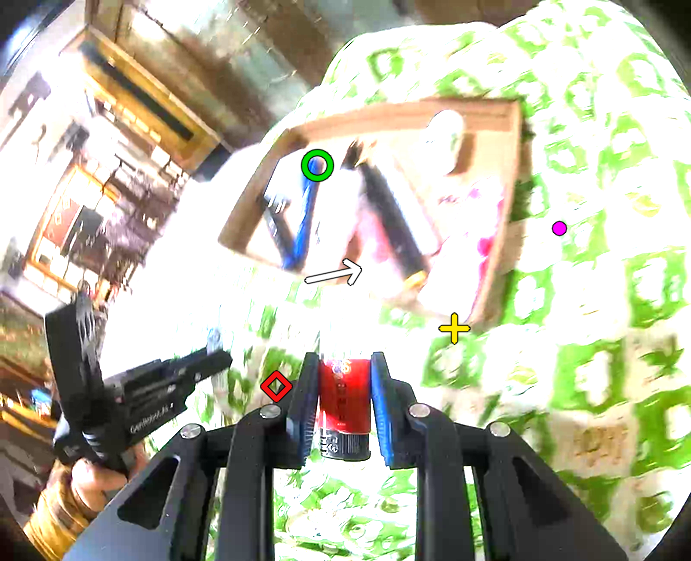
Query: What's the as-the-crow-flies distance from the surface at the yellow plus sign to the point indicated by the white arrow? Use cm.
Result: It comes to 9.4 cm.
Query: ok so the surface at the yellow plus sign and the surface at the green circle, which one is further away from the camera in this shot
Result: The surface at the green circle is more distant.
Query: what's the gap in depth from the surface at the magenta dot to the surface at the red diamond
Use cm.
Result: Just about 8.8 cm.
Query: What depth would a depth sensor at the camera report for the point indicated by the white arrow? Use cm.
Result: Close to 22.5 cm.
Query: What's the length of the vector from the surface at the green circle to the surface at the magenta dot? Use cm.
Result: Estimated: 28.9 cm.
